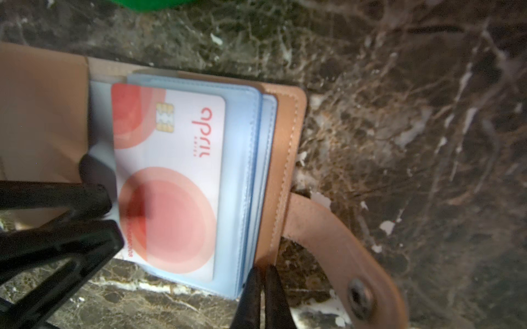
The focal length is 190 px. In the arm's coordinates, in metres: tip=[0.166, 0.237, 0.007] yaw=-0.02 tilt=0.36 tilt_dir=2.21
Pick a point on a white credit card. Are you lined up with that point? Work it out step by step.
White credit card: at (167, 124)
Spot straight below the gripper: (262, 274)
Offset right in the picture ≈ -0.036 m
Offset up in the picture ≈ 0.070 m
Picture right, in the arm's axes = (cos(yaw), sin(yaw)) = (cos(-0.02), sin(-0.02)) = (1.000, -0.020)
Picture up, in the arm's axes = (-sin(yaw), cos(yaw)) = (0.020, 1.000)
Move = offset right · picture right + offset up · picture up = -0.036 · (1.000, -0.020) + 0.070 · (0.020, 1.000) = (-0.035, 0.071) m
New position = tip + move = (0.166, 0.237) + (-0.035, 0.071) = (0.131, 0.308) m
Length of the move = √((-0.035)² + 0.071²) = 0.079 m
Lined up (within 0.02 m)? 0.079 ≥ 0.02, so no
